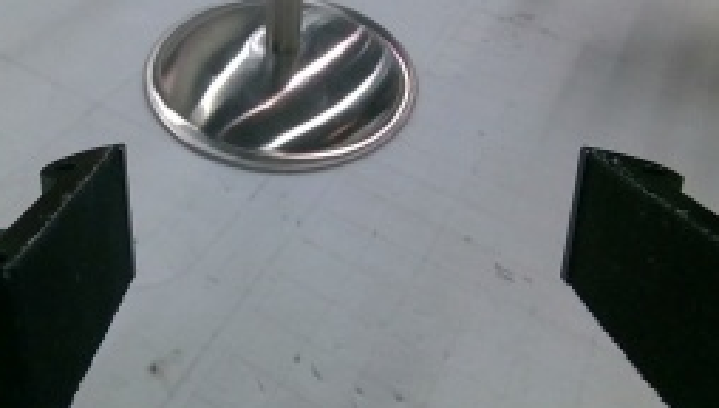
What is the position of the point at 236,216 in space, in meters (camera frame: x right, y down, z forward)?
(-0.055, 0.006, 0.269)

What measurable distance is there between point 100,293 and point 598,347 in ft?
0.711

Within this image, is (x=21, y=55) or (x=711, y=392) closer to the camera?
(x=711, y=392)

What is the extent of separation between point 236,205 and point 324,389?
91 millimetres

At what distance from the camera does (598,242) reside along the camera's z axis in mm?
99

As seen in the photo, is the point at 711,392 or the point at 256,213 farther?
the point at 256,213

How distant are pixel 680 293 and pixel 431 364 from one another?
0.166 m

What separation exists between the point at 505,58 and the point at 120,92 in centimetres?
22.4

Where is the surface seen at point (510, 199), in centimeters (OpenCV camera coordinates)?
(7.0, -0.3, 29.9)

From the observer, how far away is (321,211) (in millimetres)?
278

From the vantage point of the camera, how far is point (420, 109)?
332 millimetres

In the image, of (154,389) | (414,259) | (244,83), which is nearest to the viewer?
(154,389)

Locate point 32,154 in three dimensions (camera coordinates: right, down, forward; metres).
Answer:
(-0.155, -0.023, 0.273)

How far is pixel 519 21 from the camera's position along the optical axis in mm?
399

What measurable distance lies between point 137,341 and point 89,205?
0.157 m

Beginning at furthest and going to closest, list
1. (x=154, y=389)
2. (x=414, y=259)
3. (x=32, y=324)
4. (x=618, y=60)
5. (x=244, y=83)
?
(x=618, y=60), (x=244, y=83), (x=414, y=259), (x=154, y=389), (x=32, y=324)

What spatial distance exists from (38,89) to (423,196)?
20.5 cm

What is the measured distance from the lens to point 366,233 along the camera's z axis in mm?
273

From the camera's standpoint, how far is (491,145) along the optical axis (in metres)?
0.321

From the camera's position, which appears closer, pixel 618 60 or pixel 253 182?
pixel 253 182

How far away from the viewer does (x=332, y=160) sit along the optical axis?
0.295m

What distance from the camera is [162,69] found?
318mm

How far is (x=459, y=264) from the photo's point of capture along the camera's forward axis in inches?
10.66
